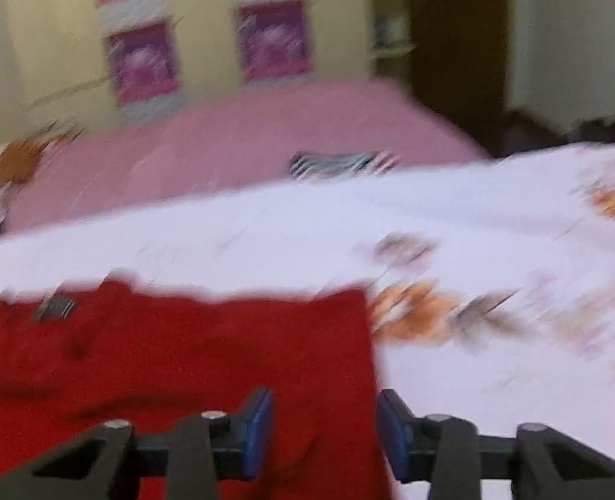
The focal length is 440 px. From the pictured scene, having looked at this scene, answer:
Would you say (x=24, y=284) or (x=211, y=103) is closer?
(x=24, y=284)

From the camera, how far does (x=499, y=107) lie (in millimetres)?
2955

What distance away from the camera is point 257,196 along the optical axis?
1.366ft

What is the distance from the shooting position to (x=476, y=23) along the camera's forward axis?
8.537 ft

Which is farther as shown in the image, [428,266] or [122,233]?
[122,233]

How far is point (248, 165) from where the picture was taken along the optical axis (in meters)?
1.088

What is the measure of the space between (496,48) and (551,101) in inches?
21.37

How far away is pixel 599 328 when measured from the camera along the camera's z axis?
0.720 ft

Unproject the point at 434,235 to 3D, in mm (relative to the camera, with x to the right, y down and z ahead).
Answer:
(96, -12, 325)

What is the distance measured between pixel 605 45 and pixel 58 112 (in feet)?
10.315

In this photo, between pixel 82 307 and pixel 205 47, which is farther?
pixel 205 47

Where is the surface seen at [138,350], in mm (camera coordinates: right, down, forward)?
(-99, 56, 239)

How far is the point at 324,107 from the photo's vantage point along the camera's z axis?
1482mm

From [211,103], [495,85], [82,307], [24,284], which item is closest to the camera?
[82,307]

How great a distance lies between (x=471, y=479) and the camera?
0.214 feet

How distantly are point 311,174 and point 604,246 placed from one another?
750 millimetres

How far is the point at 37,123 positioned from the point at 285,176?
205.9 cm

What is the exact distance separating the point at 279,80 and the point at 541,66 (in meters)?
1.809

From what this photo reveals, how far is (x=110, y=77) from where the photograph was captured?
2.163 m

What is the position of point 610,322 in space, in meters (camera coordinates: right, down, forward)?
(0.186, 0.040, 0.222)

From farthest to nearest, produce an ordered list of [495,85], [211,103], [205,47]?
[495,85]
[205,47]
[211,103]

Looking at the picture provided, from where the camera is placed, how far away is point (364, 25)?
7.252 feet

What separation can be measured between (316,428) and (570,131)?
297.0cm
